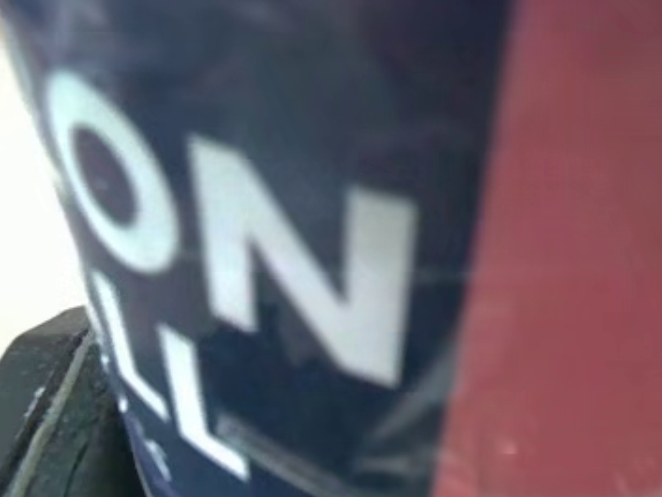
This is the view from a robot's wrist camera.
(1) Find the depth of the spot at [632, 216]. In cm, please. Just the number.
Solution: 4.0
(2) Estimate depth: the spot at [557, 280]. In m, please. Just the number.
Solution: 0.042
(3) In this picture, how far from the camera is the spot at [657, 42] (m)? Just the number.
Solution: 0.036
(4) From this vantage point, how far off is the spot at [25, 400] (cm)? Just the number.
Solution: 6.6
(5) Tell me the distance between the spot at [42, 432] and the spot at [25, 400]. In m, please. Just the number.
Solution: 0.004
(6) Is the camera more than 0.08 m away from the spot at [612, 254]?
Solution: no
